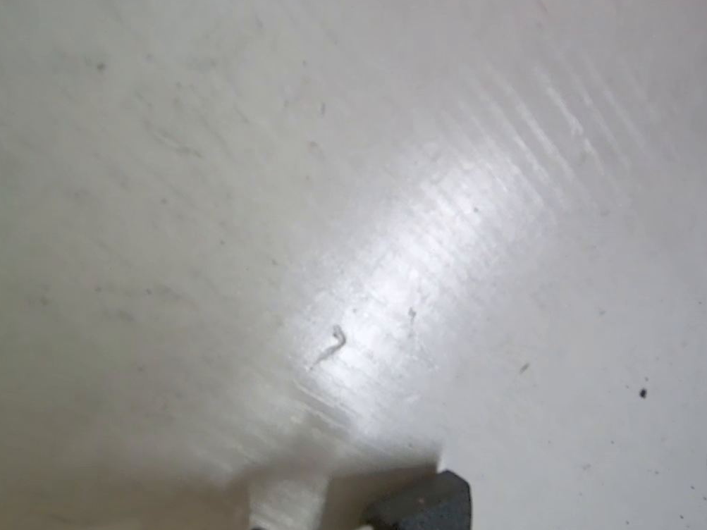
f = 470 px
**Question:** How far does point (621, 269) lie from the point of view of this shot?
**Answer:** Estimated at 0.126 meters.

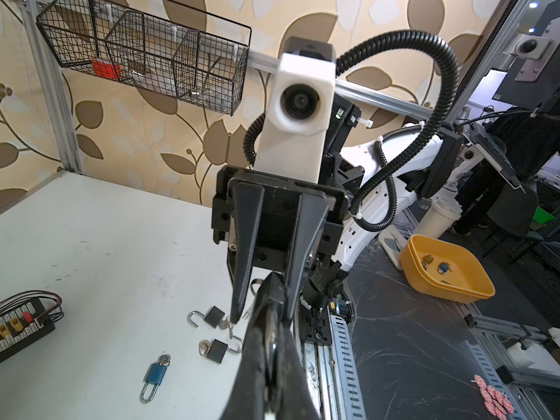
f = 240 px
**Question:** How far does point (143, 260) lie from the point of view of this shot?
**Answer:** Estimated at 0.533 meters.

